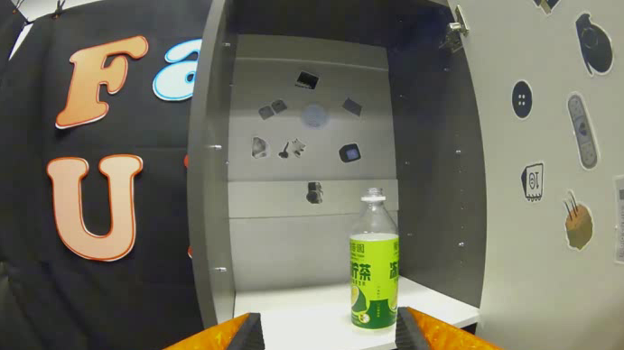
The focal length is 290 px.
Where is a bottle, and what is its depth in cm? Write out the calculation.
Position in the image: (372, 233)
Edge pixels: (350, 258), (398, 258)
Size in the image = 398 - 350 = 48 px
Actual size ≈ 5.9 cm
Distance from the camera = focal length × actual size / size in the image = 290 × 5.9 / 48 = 35.6 cm
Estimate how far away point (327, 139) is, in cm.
59.7
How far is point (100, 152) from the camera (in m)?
0.563
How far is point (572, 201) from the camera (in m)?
0.218
